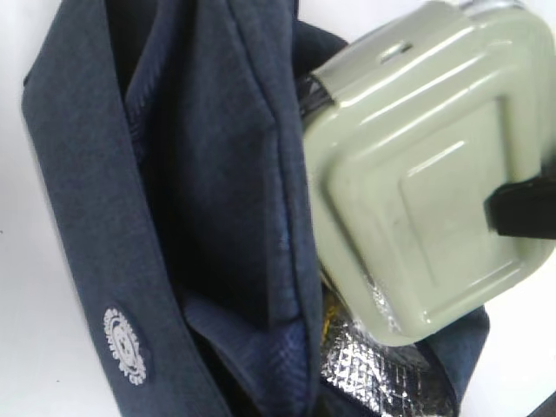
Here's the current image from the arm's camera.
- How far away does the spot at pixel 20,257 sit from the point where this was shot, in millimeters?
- Roughly 267 mm.
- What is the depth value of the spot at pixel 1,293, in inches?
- Roughly 10.4 in.
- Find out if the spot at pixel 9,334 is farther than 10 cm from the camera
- Yes.
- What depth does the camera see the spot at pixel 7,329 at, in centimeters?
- Roughly 26.6 cm.
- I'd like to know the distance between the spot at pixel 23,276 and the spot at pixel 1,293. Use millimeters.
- Roughly 16 mm.
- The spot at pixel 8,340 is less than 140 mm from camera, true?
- No.
